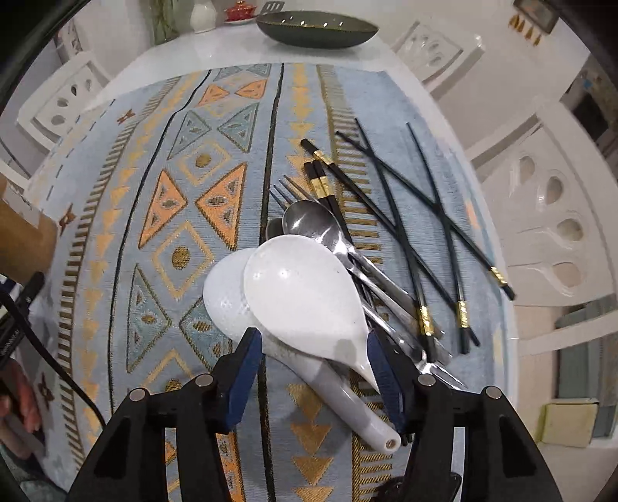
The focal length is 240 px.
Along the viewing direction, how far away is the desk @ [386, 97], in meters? 0.253 meters
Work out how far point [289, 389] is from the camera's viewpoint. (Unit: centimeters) 13.5 centimeters
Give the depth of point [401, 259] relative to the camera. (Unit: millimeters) 168 millimeters
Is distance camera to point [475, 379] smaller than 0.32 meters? yes
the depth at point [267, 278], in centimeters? 13.5 centimeters
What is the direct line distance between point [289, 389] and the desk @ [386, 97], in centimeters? 36.0 centimeters
